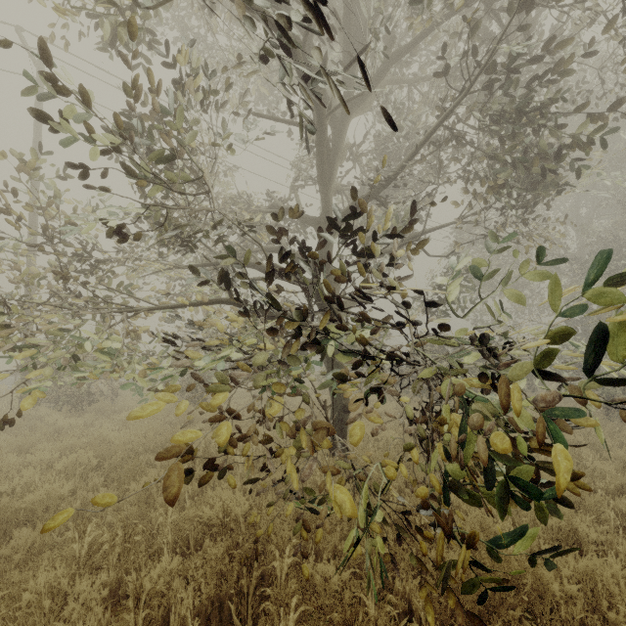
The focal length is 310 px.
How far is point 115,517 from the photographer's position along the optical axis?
467 cm

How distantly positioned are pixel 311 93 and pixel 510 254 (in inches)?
671

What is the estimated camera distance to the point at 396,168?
602 centimetres

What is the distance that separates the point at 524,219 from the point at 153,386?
7.82 m

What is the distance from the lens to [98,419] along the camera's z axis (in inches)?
390

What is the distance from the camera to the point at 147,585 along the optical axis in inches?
116

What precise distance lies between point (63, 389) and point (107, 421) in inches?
88.3

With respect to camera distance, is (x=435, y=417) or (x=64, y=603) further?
(x=64, y=603)

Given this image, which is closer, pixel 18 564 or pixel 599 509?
pixel 18 564

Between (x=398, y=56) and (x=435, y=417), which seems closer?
(x=435, y=417)

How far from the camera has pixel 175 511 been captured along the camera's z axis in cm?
472

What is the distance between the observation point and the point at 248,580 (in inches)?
126

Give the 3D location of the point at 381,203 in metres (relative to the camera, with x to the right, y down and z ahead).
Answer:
(1.45, -2.30, 6.59)

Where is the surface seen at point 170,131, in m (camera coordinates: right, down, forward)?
(-1.42, -1.81, 3.13)

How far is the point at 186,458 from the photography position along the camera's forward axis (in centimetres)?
264

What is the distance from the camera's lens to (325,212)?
7.00 meters

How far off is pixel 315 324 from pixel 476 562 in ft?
7.60

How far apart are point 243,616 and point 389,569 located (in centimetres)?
163

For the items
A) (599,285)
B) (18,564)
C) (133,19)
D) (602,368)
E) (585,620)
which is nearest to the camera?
(133,19)

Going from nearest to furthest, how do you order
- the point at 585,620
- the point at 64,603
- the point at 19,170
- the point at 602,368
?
the point at 585,620, the point at 64,603, the point at 19,170, the point at 602,368

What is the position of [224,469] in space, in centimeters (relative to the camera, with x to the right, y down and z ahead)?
(-79, 139, 278)

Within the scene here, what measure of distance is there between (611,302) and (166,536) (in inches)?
193

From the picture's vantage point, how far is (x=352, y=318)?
3234mm
